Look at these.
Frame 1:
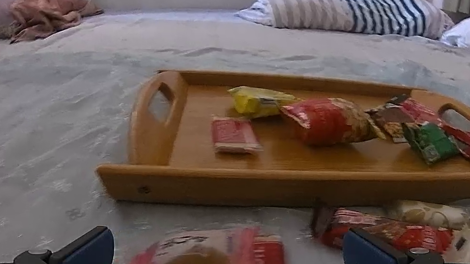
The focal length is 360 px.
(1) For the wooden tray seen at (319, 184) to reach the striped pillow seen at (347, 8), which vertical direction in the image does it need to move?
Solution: up
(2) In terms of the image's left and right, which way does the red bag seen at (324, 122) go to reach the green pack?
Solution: right
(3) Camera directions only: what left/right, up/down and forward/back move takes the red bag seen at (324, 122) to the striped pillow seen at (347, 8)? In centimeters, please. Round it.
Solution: right 36 centimeters, up 49 centimeters, forward 93 centimeters
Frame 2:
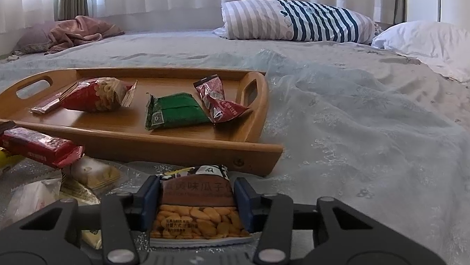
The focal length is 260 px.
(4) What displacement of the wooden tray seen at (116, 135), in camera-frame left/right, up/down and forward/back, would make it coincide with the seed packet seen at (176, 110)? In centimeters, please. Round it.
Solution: right 4 centimeters, up 2 centimeters, forward 6 centimeters
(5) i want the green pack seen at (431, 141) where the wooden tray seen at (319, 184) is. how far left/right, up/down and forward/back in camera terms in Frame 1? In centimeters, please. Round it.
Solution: left 12 centimeters, down 3 centimeters, back 6 centimeters
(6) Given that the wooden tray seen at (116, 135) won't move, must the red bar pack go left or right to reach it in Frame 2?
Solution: left
